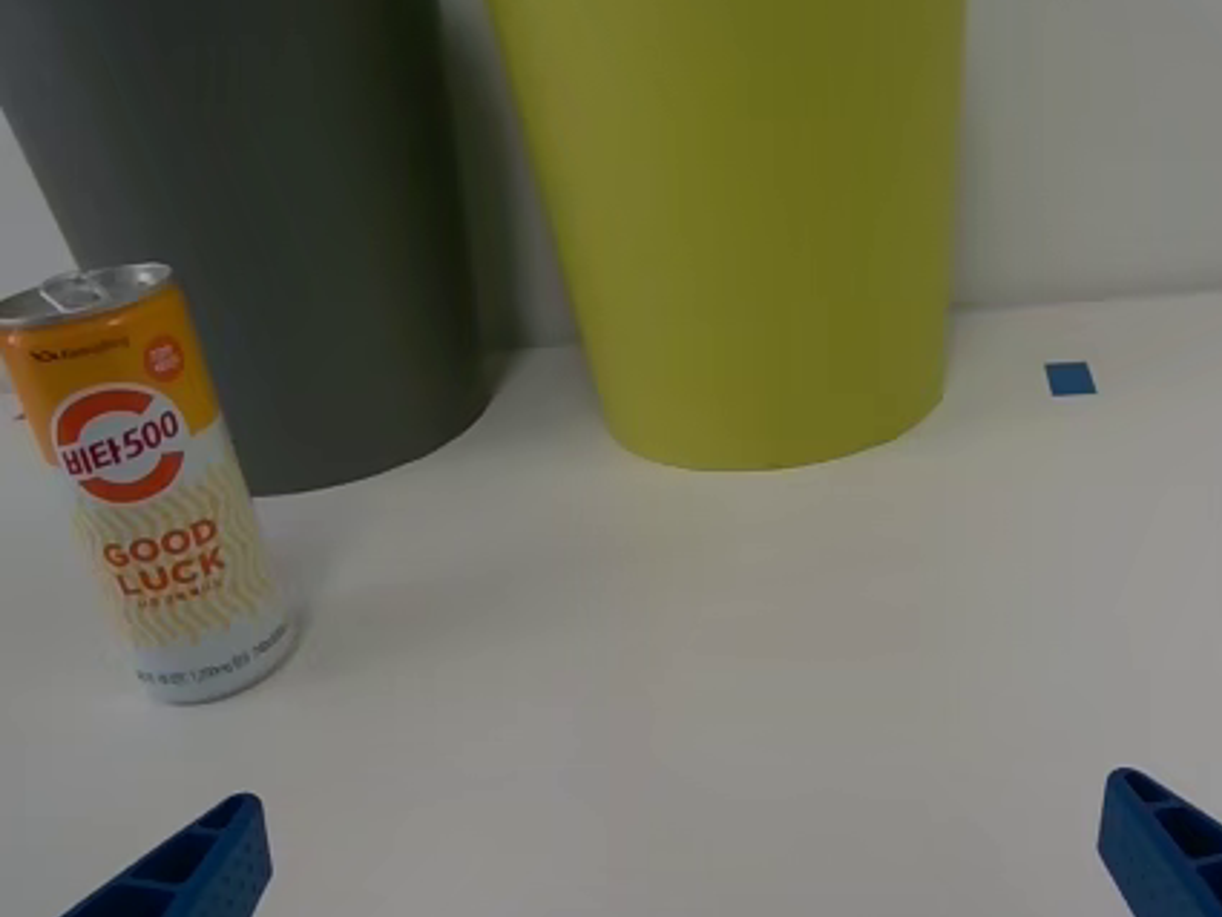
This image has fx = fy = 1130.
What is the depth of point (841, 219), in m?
0.42
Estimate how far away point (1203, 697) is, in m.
0.30
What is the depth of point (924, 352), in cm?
47.6
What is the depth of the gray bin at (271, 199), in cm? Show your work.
Real size ≈ 16.6 cm
Opposite edges: (65, 235), (461, 181)
Size in pixels = √((461 − 65)² + (235 − 181)²) = 400 px
Depth = focal length × real size / size in pixels = 1130 × 16.6 / 400 = 46.9 cm
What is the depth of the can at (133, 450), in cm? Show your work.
Real size ≈ 14.1 cm
Opposite edges: (73, 274), (219, 698)
Size in pixels = √((219 − 73)² + (698 − 274)²) = 448 px
Depth = focal length × real size / size in pixels = 1130 × 14.1 / 448 = 35.6 cm
